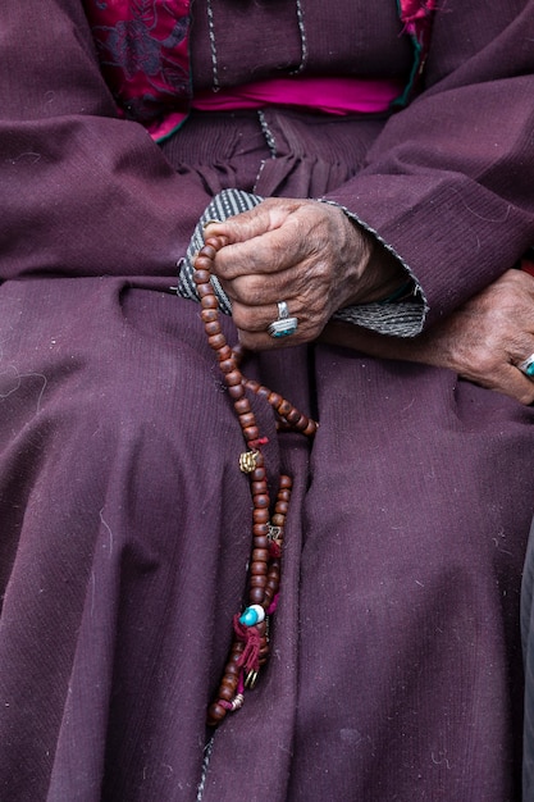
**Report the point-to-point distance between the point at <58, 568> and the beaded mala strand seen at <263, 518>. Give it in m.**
approx. 0.145 m

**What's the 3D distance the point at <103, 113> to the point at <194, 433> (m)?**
approx. 0.318 m

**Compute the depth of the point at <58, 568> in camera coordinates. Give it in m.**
approx. 0.930 m

